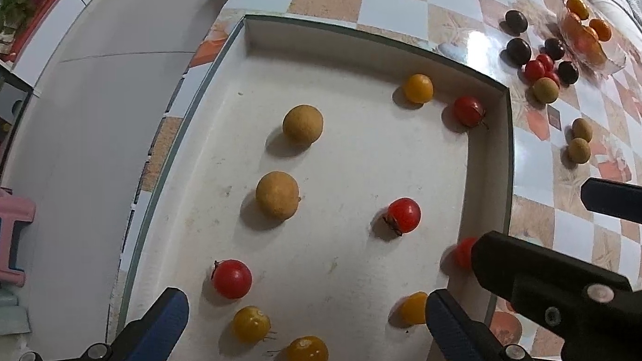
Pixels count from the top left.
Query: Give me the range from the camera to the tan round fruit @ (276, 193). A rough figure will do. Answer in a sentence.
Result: The tan round fruit @ (276, 193) has a depth from the camera of 0.16 m.
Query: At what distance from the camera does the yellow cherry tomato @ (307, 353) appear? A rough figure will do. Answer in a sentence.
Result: The distance from the camera to the yellow cherry tomato @ (307, 353) comes out to 0.15 m.
